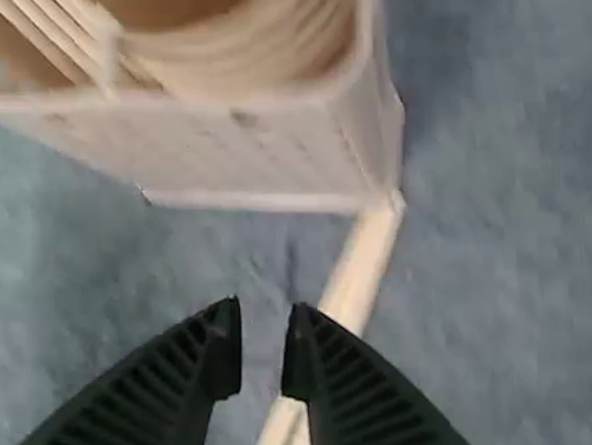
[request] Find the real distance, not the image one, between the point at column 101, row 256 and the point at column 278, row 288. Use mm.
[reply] Looks like 109 millimetres.
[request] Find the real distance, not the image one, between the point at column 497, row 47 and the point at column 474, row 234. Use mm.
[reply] Looks like 100 millimetres.
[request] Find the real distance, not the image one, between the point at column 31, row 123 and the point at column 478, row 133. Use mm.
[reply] Looks like 214 millimetres.
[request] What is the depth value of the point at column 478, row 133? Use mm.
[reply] 322 millimetres or so.
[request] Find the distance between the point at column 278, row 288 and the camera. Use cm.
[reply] It's 33.3 centimetres away.
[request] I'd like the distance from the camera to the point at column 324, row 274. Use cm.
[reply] Looks like 32.9 centimetres.
